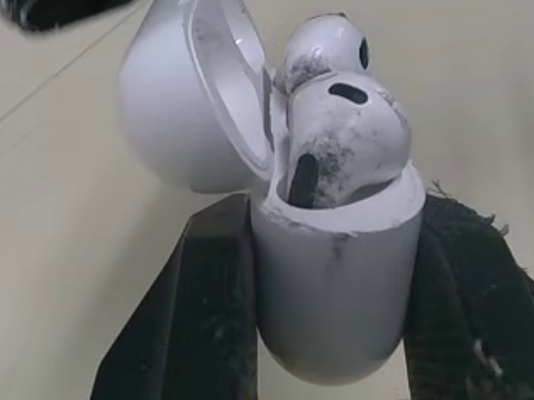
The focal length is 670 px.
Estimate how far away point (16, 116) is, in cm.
36.2
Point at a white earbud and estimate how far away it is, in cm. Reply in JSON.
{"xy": [348, 126], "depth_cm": 7.6}
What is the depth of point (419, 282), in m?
0.08
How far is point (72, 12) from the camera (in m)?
0.09
